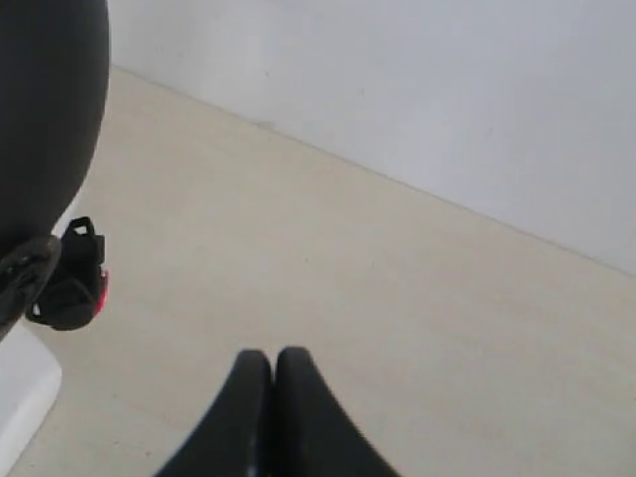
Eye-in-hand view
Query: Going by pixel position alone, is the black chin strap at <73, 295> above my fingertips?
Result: Yes.
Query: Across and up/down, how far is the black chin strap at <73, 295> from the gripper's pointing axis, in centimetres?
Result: Move 9.3 cm to the left and 6.8 cm down.
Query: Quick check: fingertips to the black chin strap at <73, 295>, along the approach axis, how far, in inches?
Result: 6.8 in more.
